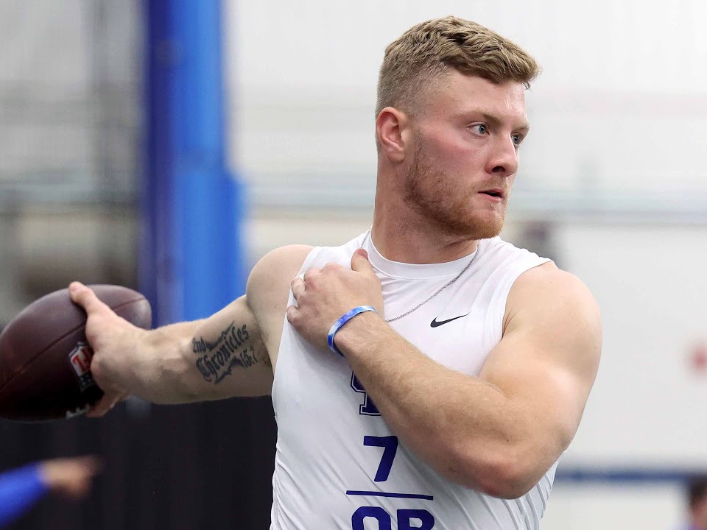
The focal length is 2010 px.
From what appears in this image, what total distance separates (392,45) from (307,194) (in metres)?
12.7

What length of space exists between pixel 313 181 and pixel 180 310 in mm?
7047

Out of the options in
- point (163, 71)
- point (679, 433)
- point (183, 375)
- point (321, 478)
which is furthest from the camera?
point (679, 433)

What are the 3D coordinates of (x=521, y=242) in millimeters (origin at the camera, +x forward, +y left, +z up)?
(16762, -1397, 187)

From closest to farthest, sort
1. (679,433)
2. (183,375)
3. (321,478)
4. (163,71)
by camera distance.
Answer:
(321,478)
(183,375)
(163,71)
(679,433)

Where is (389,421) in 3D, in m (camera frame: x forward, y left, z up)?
(4.06, -0.07, -0.32)

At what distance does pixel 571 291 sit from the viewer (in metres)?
4.39

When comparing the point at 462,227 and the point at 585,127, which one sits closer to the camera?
the point at 462,227

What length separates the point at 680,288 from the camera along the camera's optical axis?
18.0m

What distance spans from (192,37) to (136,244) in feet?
5.24

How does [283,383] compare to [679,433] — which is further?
[679,433]

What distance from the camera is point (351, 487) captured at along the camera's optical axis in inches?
175

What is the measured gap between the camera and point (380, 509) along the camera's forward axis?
4.39 metres

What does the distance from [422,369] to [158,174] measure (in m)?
7.38

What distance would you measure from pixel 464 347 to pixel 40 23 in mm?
9153

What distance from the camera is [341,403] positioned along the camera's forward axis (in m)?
4.55

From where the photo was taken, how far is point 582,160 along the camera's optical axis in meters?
18.8

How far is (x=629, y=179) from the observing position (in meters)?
18.7

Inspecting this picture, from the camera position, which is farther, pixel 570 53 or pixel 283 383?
pixel 570 53

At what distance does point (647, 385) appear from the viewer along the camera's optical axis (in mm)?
17525

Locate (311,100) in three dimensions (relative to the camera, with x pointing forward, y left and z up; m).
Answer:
(18.02, 0.38, 1.47)

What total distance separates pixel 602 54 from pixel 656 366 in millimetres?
3290

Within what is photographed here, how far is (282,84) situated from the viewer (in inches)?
715
